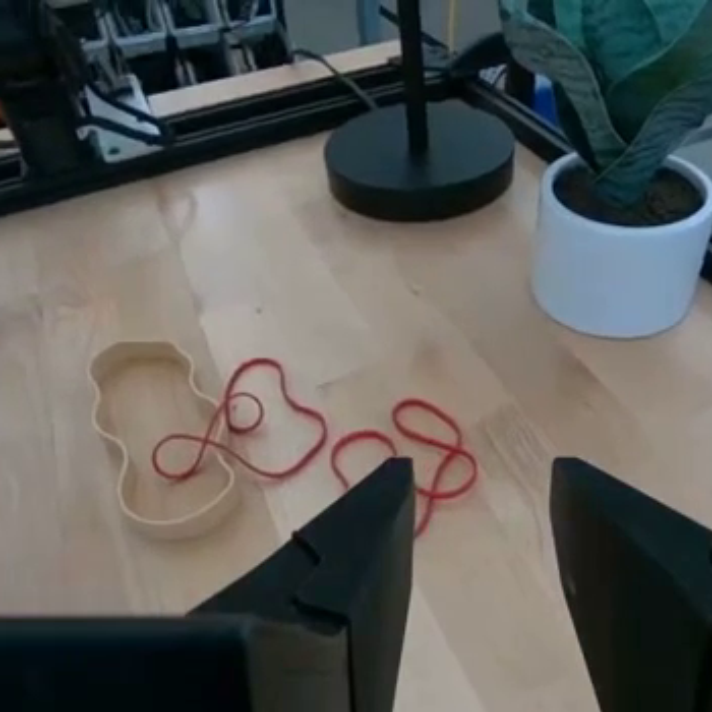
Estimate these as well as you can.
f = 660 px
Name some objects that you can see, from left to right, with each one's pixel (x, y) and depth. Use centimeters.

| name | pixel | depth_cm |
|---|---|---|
| beige rubber band | [116, 357] | 39.4 |
| black round stand | [464, 163] | 49.2 |

